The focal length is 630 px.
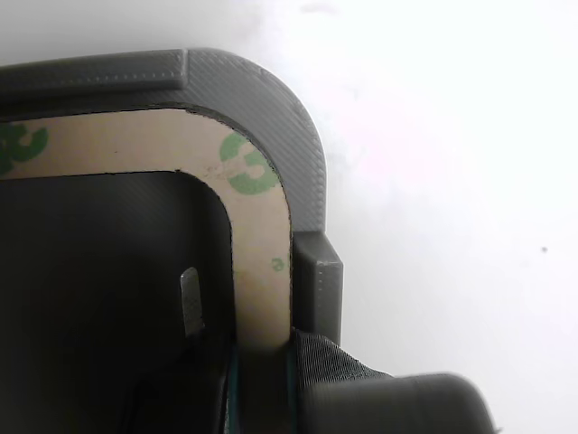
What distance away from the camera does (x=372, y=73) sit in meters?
0.195

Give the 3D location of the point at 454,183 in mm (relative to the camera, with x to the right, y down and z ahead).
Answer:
(54, -16, 210)

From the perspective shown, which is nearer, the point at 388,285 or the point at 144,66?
the point at 144,66

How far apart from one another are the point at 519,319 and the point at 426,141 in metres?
0.083

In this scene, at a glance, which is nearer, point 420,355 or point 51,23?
point 51,23

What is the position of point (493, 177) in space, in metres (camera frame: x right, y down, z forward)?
(0.069, -0.019, 0.211)

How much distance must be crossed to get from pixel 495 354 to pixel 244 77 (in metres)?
0.157

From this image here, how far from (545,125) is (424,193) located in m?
0.054

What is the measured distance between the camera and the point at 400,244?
0.701 ft

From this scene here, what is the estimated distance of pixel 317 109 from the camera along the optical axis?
19.6 cm

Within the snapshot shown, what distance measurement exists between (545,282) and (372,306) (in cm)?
7.2

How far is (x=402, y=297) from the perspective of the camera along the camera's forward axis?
220mm

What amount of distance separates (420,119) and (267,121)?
0.254 feet

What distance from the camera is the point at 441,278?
8.65 inches

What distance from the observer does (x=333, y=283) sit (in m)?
0.135

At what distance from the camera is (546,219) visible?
0.220 metres

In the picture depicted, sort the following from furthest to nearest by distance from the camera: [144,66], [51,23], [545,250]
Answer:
[545,250] > [51,23] > [144,66]

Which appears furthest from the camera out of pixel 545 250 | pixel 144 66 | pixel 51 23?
pixel 545 250

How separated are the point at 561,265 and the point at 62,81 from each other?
194mm

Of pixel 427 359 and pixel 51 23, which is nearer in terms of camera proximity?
pixel 51 23

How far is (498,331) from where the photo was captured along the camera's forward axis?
0.231 metres

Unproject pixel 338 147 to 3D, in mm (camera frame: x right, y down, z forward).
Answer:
(13, -27, 200)

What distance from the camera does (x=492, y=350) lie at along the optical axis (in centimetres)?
23.3
